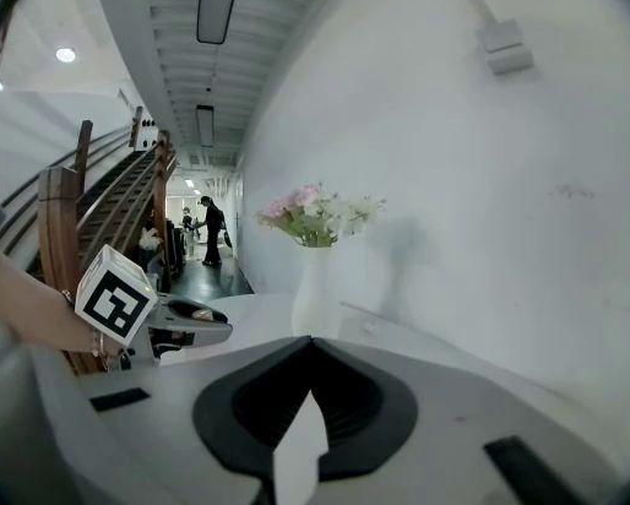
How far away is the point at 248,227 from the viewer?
2.453 meters

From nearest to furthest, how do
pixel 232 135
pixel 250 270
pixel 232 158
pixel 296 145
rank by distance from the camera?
pixel 296 145 < pixel 250 270 < pixel 232 135 < pixel 232 158

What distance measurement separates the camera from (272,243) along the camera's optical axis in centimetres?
145.3

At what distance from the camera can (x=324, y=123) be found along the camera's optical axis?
68.4cm

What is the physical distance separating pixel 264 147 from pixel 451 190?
1.700 meters

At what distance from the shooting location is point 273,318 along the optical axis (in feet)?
1.600

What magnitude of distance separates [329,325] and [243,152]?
3250mm

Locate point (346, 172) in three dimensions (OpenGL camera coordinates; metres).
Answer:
(0.110, 0.279, -0.604)

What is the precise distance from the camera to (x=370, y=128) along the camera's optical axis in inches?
18.77

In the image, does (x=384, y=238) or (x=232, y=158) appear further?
(x=232, y=158)

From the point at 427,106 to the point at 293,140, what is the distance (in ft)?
2.704

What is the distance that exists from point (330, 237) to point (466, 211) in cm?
27.3

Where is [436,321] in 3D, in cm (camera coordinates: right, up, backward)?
(27.6, -15.9, -36.5)

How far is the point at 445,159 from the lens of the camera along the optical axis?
0.314 m

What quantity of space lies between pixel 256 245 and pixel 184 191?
3.257 meters

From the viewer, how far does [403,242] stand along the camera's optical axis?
1.432 feet

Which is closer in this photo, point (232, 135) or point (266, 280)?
point (266, 280)

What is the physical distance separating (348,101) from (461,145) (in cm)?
45.1

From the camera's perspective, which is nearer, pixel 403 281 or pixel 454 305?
pixel 454 305

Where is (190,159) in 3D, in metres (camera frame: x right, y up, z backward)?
(-2.745, 2.029, -3.316)

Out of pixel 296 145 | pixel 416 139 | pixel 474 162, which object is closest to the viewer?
pixel 474 162

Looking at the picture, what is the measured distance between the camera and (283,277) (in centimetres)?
126.2

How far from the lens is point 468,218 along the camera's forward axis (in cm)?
29.4
